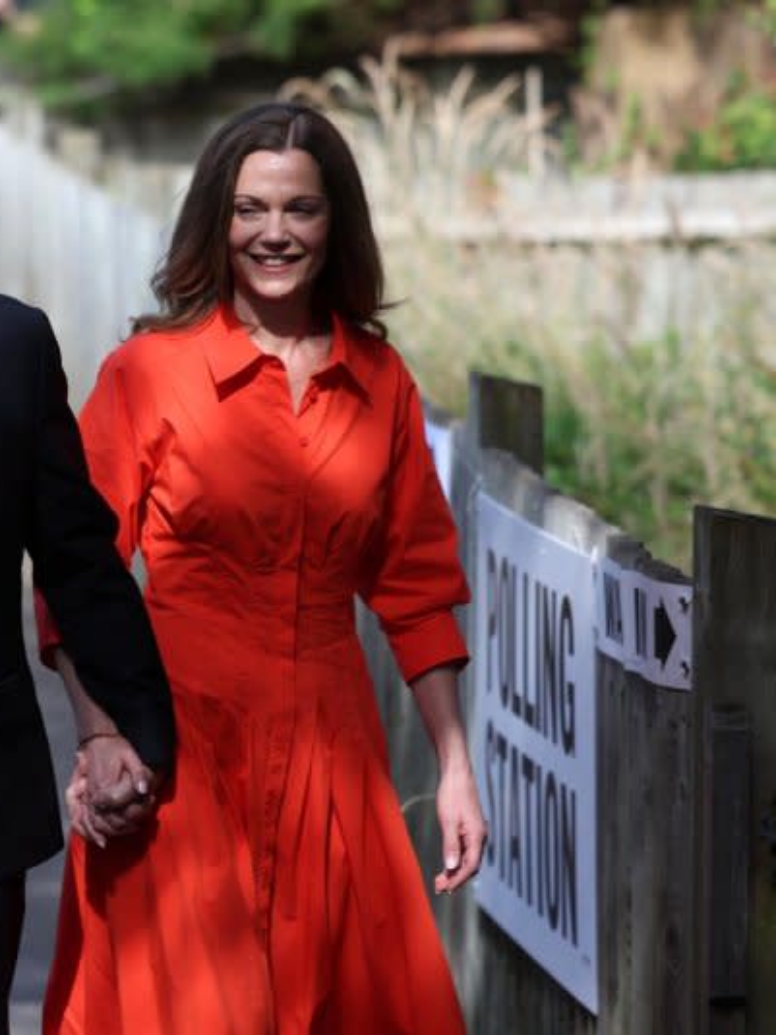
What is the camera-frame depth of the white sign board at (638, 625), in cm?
996.9
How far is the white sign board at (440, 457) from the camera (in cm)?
1397.7
